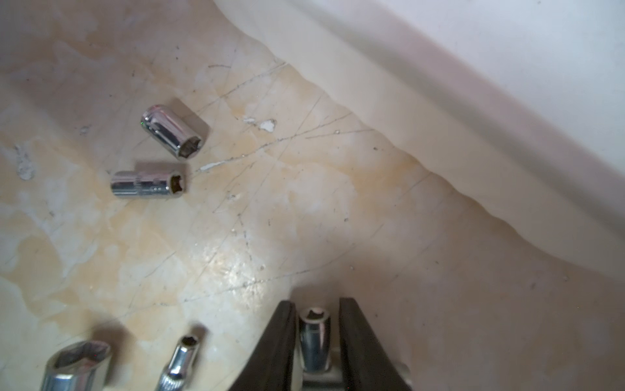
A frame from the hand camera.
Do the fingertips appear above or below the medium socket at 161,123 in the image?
below
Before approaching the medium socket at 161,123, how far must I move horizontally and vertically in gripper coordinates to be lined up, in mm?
left by 66mm, then up by 71mm
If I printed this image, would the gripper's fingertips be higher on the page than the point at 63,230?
no
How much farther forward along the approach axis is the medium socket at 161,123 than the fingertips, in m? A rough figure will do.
0.03m
